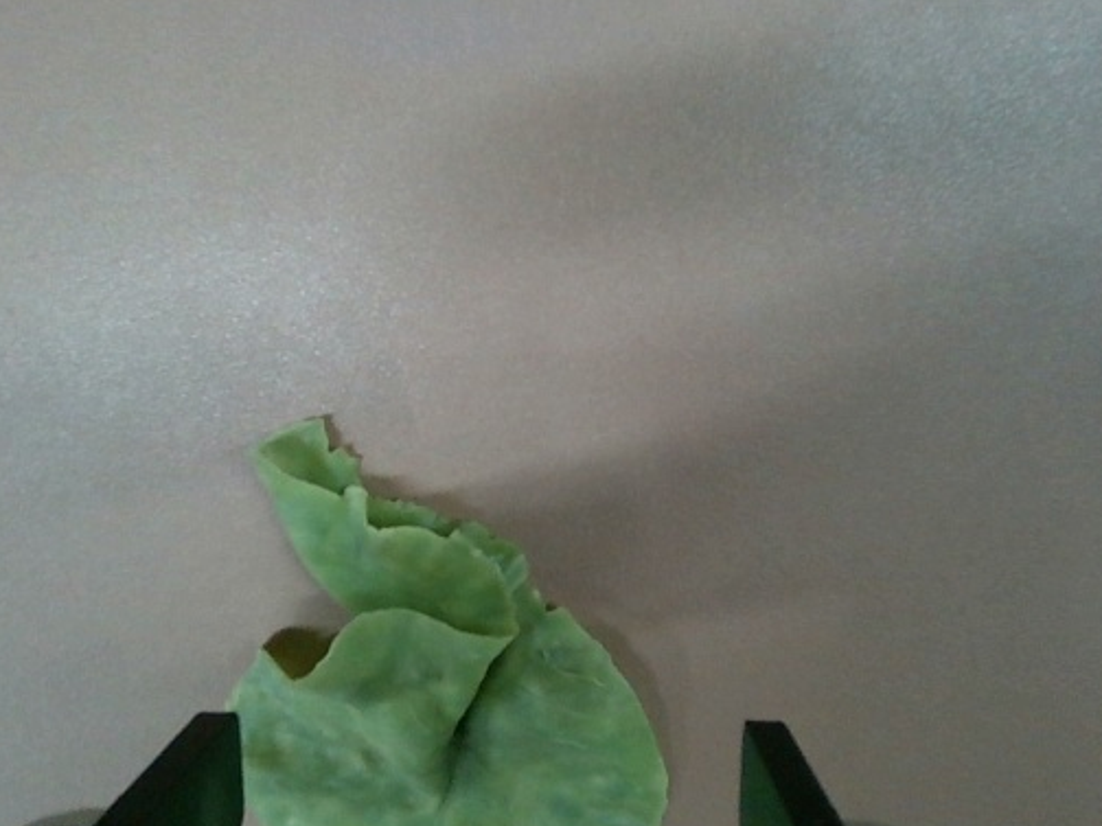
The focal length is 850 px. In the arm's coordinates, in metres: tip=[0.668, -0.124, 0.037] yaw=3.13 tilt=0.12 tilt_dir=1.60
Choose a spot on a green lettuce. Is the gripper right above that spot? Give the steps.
Green lettuce: pixel (454, 765)
Going straight down, the gripper lands at: (500, 678)
Gap right in the picture ≈ -0.012 m
Gap up in the picture ≈ -0.023 m
Picture right, in the arm's axes = (cos(yaw), sin(yaw)) = (cos(3.13), sin(3.13)) = (-1.000, 0.012)
Picture up, in the arm's axes = (-sin(yaw), cos(yaw)) = (-0.012, -1.000)
Move = gap right × picture right + gap up × picture up = -0.012 × (-1.000, 0.012) + (-0.023) × (-0.012, -1.000) = (0.012, 0.023) m
Target = tip + move = (0.668, -0.124) + (0.012, 0.023) = (0.680, -0.101) m
Length of the move = √(0.012² + 0.023²) = 0.026 m
Lined up (within 0.02 m)? 0.026 ≥ 0.02, so no
